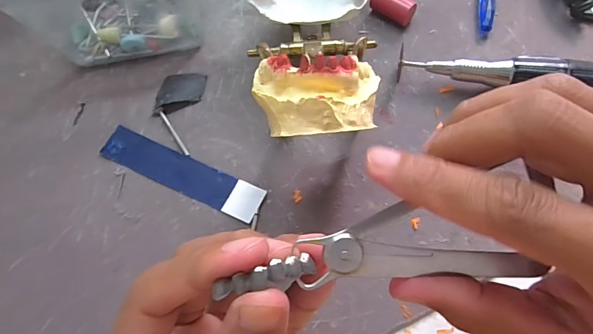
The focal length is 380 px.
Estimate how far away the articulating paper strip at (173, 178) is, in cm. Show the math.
Opposite edges: (108, 139), (259, 209)
True size ≈ 9.8 cm
Size in pixels = √((259 - 108)² + (209 - 139)²) = 166 px
Depth = focal length × true size / size in pixels = 380 × 9.8 / 166 = 22.4 cm
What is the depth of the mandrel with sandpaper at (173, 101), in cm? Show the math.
Opposite edges: (202, 73), (183, 154)
True size ≈ 5.2 cm
Size in pixels = √((202 - 183)² + (154 - 73)²) = 83 px
Depth = focal length × true size / size in pixels = 380 × 5.2 / 83 = 23.8 cm
